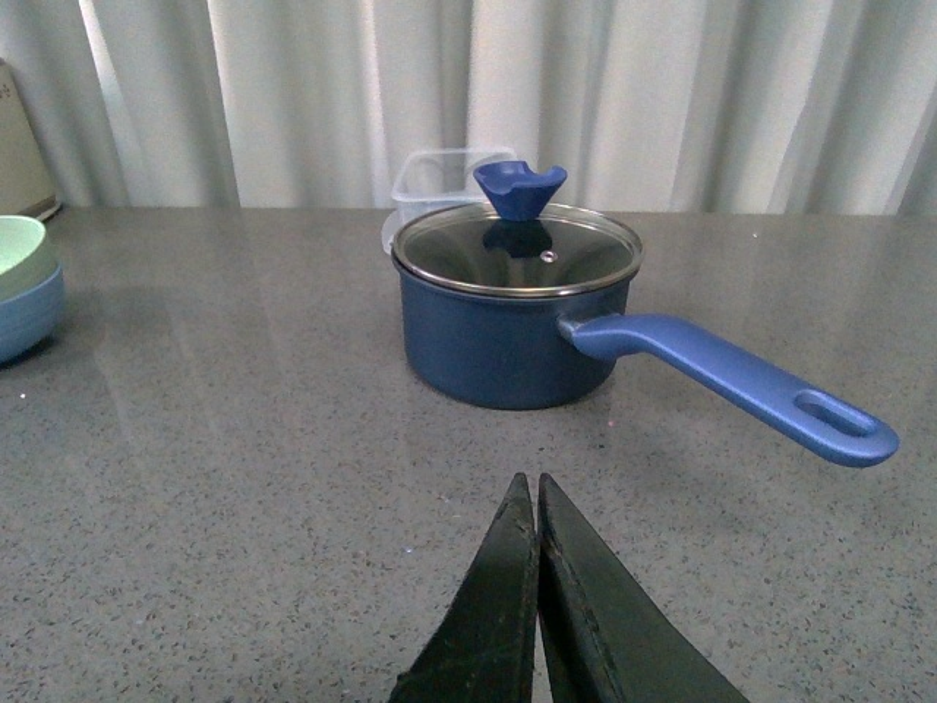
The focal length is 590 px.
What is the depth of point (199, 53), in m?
0.70
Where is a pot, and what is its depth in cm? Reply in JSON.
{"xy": [495, 337], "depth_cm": 34.7}
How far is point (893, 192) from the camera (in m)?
0.74
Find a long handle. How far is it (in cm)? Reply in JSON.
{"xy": [838, 431], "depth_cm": 20.6}
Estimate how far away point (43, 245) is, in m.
0.43
